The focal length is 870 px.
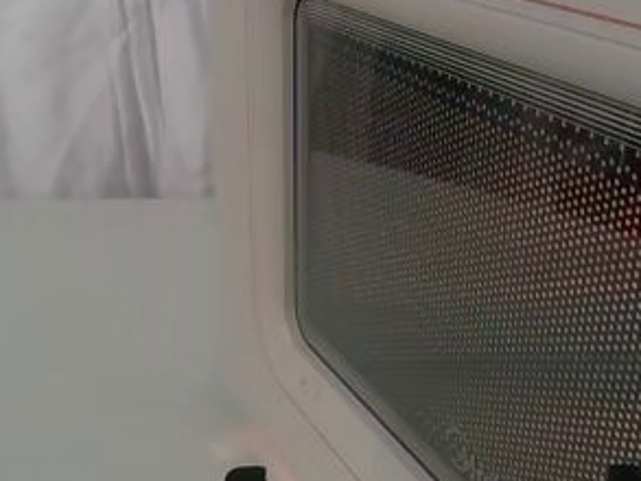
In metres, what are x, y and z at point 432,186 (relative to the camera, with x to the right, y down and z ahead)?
(0.030, -0.014, 0.230)

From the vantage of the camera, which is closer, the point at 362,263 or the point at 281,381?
the point at 362,263

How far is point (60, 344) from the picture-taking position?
47.0 centimetres

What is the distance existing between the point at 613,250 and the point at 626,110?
32mm

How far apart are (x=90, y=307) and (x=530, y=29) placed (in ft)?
1.254

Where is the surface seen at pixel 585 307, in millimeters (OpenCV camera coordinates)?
(58, 15, 188)

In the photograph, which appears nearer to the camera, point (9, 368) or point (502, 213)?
point (502, 213)

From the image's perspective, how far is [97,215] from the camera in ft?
2.040

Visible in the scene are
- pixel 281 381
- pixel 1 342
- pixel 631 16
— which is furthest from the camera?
pixel 1 342

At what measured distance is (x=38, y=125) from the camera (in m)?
0.687

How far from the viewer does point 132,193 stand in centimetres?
70.8

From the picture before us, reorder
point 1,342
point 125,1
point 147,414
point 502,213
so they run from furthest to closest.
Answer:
point 125,1 → point 1,342 → point 147,414 → point 502,213

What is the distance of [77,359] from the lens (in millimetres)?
456

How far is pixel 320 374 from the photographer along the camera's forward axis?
12.37 inches

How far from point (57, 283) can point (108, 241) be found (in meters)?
0.061

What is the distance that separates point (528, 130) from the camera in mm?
189

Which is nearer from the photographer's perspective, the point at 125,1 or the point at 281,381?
the point at 281,381

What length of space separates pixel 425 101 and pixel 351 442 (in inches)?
5.23

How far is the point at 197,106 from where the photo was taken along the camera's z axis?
2.237 feet

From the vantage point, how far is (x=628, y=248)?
176 mm

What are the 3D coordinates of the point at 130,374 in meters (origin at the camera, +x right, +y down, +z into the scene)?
(-0.094, 0.066, 0.442)

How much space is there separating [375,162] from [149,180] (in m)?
0.477

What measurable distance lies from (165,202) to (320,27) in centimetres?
39.8
